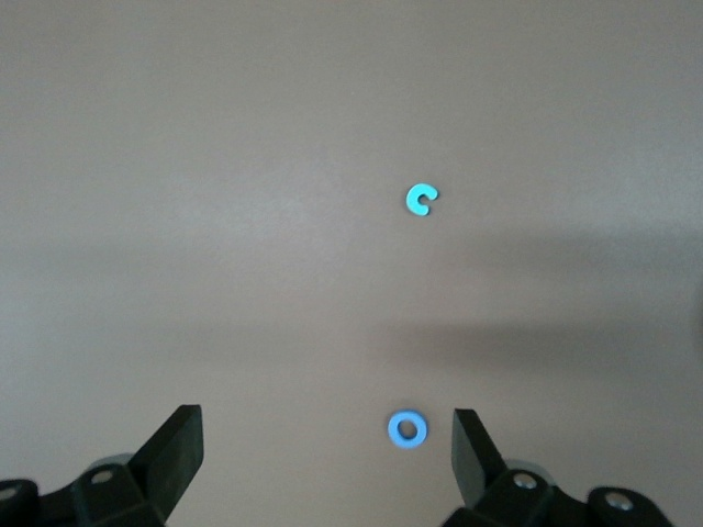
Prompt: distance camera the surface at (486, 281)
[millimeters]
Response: Somewhere near 348 millimeters.

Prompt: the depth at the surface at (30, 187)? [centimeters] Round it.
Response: Depth: 41 centimeters.

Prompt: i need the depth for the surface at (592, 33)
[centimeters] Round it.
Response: It's about 32 centimeters away.

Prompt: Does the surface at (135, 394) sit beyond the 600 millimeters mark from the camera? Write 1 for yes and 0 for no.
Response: 0

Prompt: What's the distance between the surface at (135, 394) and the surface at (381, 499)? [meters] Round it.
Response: My estimate is 0.25 meters.

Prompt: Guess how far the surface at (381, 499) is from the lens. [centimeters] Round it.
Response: 38 centimeters.

